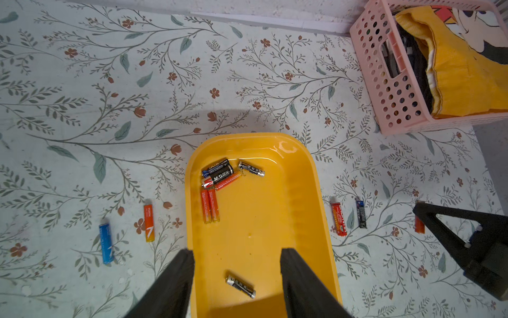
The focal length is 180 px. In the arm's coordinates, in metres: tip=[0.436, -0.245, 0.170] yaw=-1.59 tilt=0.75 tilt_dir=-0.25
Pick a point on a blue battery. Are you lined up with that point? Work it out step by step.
Blue battery: at (104, 230)
Where the gripper would land if it went straight down: (218, 227)
Gap right in the picture: about -0.136 m
Gap up in the picture: about 0.000 m
Picture right, in the arm's axes = (cos(yaw), sin(yaw)) = (cos(-1.59), sin(-1.59)) = (-0.019, -1.000)
Picture up, in the arm's axes = (-sin(yaw), cos(yaw)) = (1.000, -0.019)
Move = gap right * picture right + gap up * picture up = -0.136 * (-0.019, -1.000) + 0.000 * (1.000, -0.019) = (0.003, 0.136) m
Target = tip + move = (0.436, -0.245) + (0.003, 0.136) = (0.439, -0.109) m
Distance to move = sqrt(0.003^2 + 0.136^2) = 0.136 m
Lined up (within 0.02 m)? 0.136 >= 0.02, so no
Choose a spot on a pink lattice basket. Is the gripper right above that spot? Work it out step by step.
Pink lattice basket: at (401, 110)
Where the gripper would land if it went straight down: (218, 227)
Gap right in the picture: about 0.314 m
Gap up in the picture: about 0.178 m
Picture right, in the arm's axes = (cos(yaw), sin(yaw)) = (cos(-1.59), sin(-1.59)) = (-0.019, -1.000)
Picture up, in the arm's axes = (-sin(yaw), cos(yaw)) = (1.000, -0.019)
Move = gap right * picture right + gap up * picture up = 0.314 * (-0.019, -1.000) + 0.178 * (1.000, -0.019) = (0.172, -0.317) m
Target = tip + move = (0.436, -0.245) + (0.172, -0.317) = (0.608, -0.562) m
Distance to move = sqrt(0.172^2 + (-0.317)^2) = 0.361 m
Lined up (within 0.02 m)? 0.361 >= 0.02, so no
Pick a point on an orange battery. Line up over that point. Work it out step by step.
Orange battery: at (149, 212)
Where the gripper would land if it went straight down: (218, 227)
Gap right in the picture: about -0.089 m
Gap up in the picture: about 0.019 m
Picture right, in the arm's axes = (cos(yaw), sin(yaw)) = (cos(-1.59), sin(-1.59)) = (-0.019, -1.000)
Picture up, in the arm's axes = (-sin(yaw), cos(yaw)) = (1.000, -0.019)
Move = gap right * picture right + gap up * picture up = -0.089 * (-0.019, -1.000) + 0.019 * (1.000, -0.019) = (0.021, 0.089) m
Target = tip + move = (0.436, -0.245) + (0.021, 0.089) = (0.457, -0.156) m
Distance to move = sqrt(0.021^2 + 0.089^2) = 0.091 m
Lined up before the move (within 0.02 m)? 0.091 >= 0.02, so no
